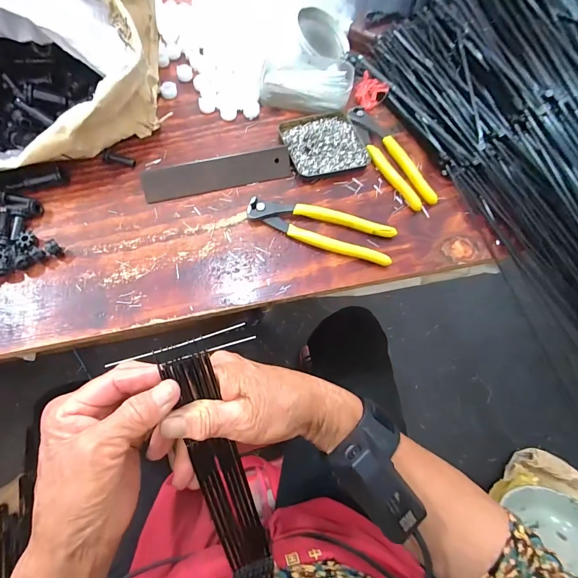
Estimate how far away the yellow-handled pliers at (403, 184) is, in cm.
41.8
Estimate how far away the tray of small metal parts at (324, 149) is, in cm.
43.4
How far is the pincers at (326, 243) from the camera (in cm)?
38.5
